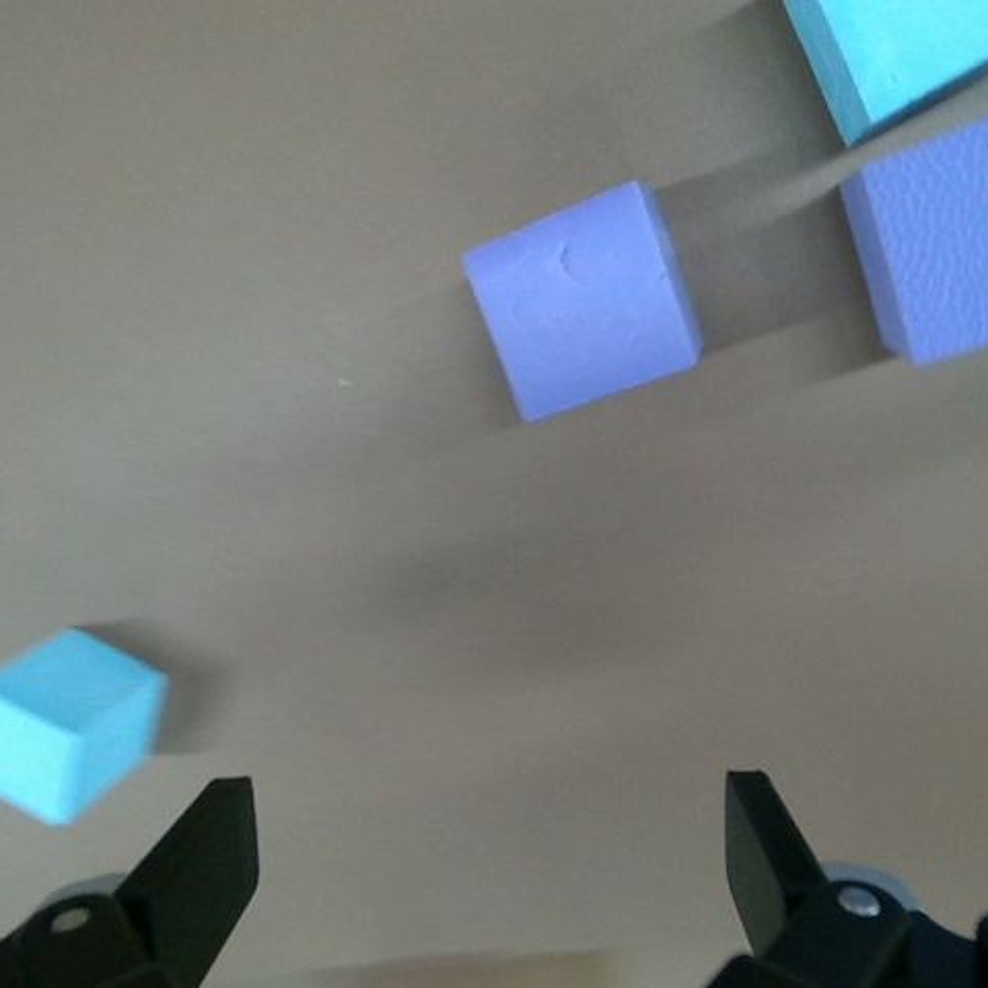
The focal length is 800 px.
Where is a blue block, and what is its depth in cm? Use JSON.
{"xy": [583, 299], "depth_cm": 25.4}
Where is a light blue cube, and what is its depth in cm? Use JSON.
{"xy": [884, 56], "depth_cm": 21.8}
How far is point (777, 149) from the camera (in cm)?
28.1
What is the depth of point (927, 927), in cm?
10.5
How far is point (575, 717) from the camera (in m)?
0.37
